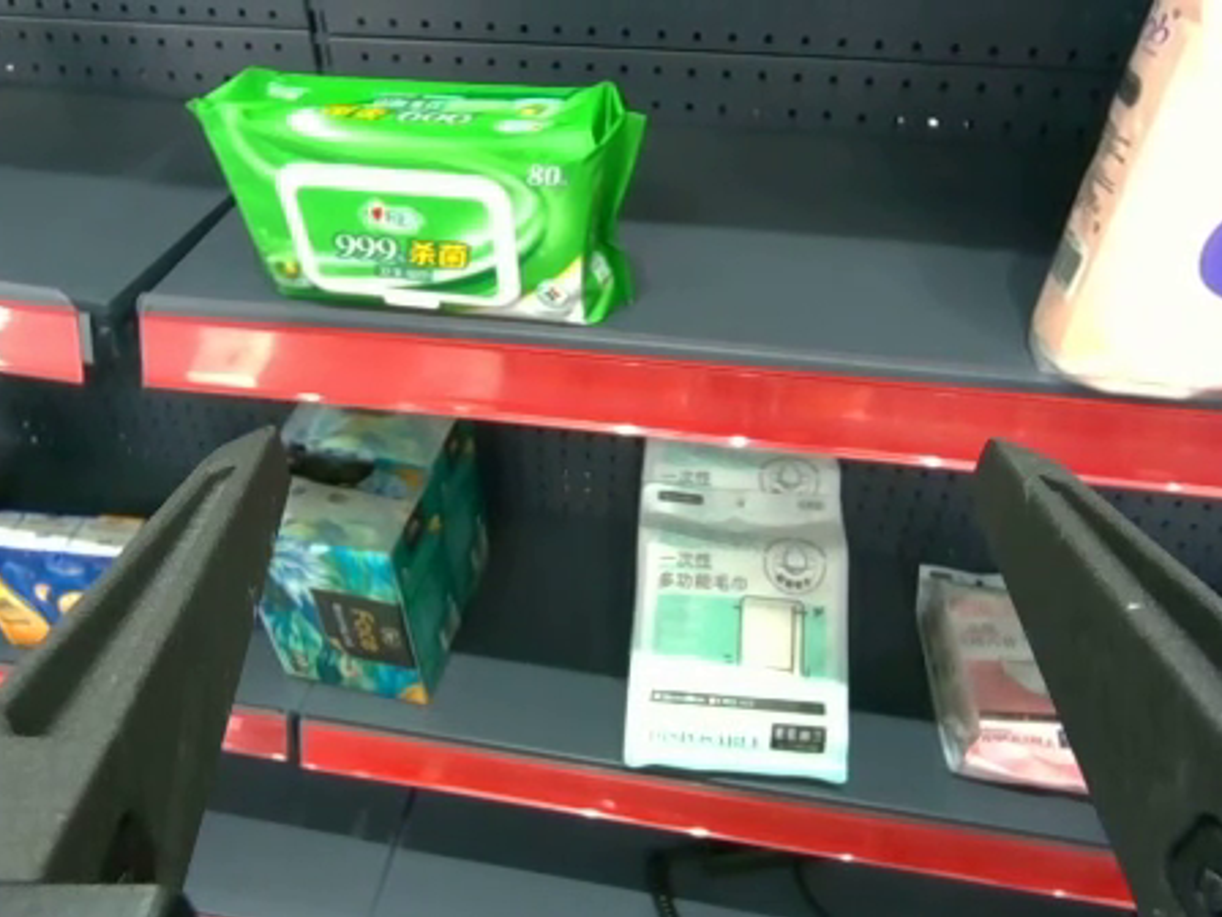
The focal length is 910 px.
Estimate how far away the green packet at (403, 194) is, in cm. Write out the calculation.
Actual size ≈ 17.7 cm
Opposite edges: (232, 187), (619, 203)
Size in pixels = √((619 − 232)² + (203 − 187)²) = 387 px
Depth = focal length × actual size ÷ size in pixels = 910 × 17.7 ÷ 387 = 41.6 cm
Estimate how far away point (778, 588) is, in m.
0.697
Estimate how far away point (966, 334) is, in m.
0.444
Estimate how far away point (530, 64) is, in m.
0.616
